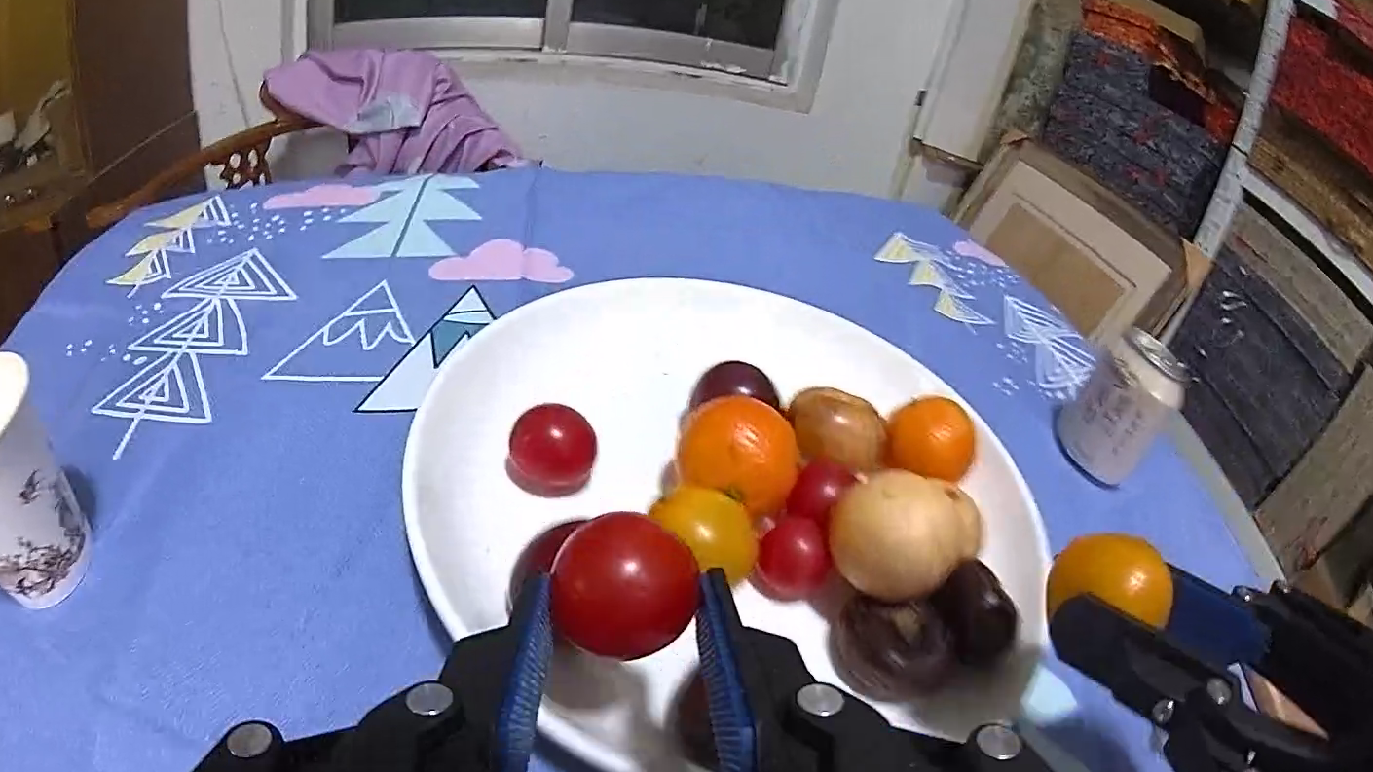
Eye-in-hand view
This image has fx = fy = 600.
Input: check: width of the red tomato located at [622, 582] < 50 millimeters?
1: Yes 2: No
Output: 1
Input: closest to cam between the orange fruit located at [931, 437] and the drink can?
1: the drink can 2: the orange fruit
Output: 2
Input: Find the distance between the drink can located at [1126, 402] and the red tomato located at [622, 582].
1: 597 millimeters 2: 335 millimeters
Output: 2
